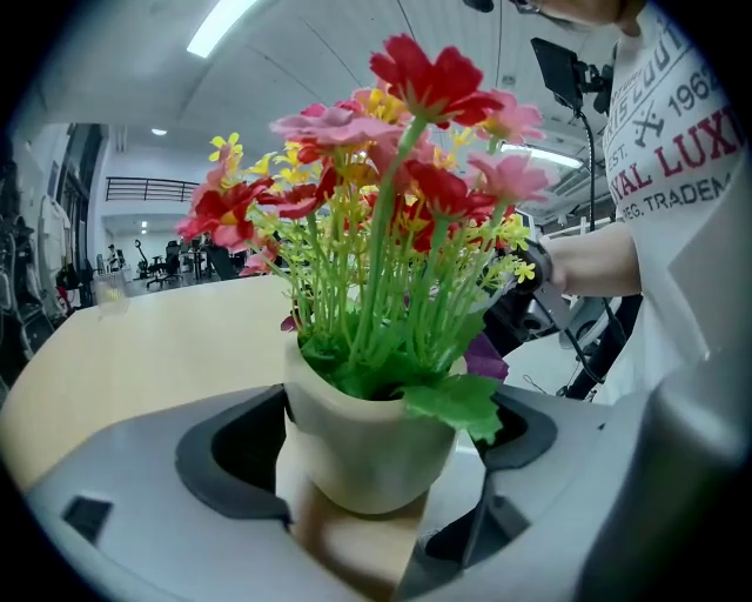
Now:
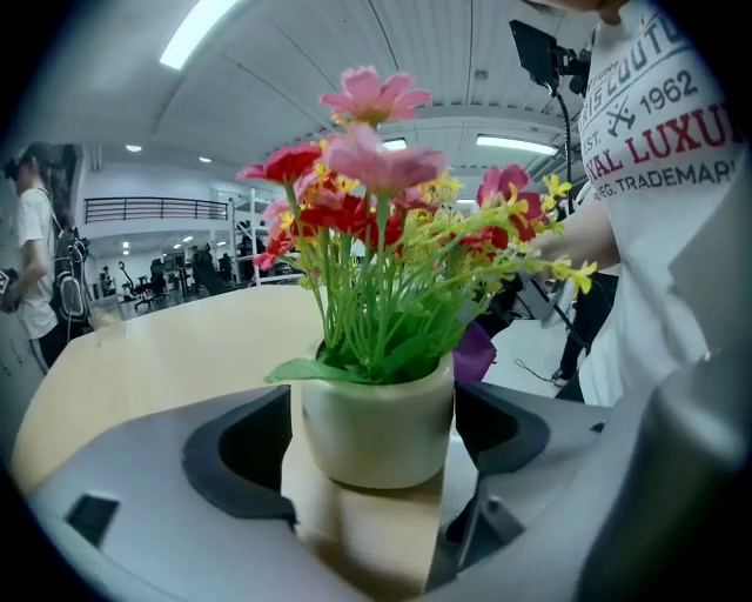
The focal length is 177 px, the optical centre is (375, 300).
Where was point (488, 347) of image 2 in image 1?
[499, 361]
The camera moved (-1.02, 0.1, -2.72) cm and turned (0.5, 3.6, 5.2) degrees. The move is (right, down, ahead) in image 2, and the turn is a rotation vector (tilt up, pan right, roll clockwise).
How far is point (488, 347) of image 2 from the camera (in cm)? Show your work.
In image 1: (499, 361)
Lens distortion: too large to triangulate
Estimated depth ≈ 19.5 cm
